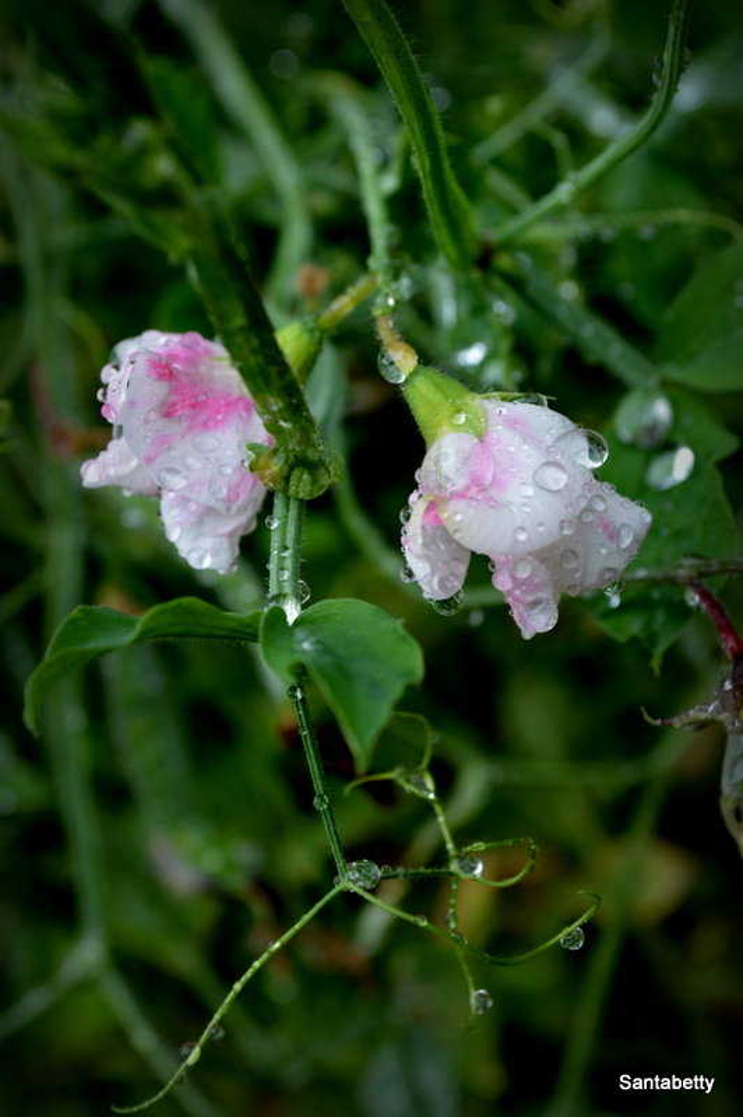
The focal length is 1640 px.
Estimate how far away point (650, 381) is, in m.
0.241
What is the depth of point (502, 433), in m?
0.181
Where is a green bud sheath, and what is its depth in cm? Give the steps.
Location: (442, 405)
Edge pixels: (405, 379), (482, 434)
Apparent span = sqrt((482 - 405)^2 + (434 - 379)^2) = 95 px
True span: about 1.1 cm
Depth = focal length * true span / apparent span = 1640 * 1.1 / 95 = 19.0 cm
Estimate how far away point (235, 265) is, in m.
0.167
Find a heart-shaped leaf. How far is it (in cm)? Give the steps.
Location: (347, 662)
Edge pixels: (274, 608), (394, 704)
Apparent span = sqrt((394 - 274)^2 + (704 - 608)^2) = 154 px
True span: about 1.6 cm
Depth = focal length * true span / apparent span = 1640 * 1.6 / 154 = 17.0 cm
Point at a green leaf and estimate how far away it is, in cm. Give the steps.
Location: (127, 631)
Edge pixels: (32, 673), (256, 615)
Apparent span = sqrt((256 - 32)^2 + (673 - 615)^2) = 231 px
True span: about 2.5 cm
Depth = focal length * true span / apparent span = 1640 * 2.5 / 231 = 17.7 cm
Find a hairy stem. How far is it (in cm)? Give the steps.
Location: (296, 691)
Edge pixels: (277, 493), (341, 878)
Apparent span = sqrt((341 - 277)^2 + (878 - 493)^2) = 390 px
True span: about 4.3 cm
Depth = focal length * true span / apparent span = 1640 * 4.3 / 390 = 18.1 cm
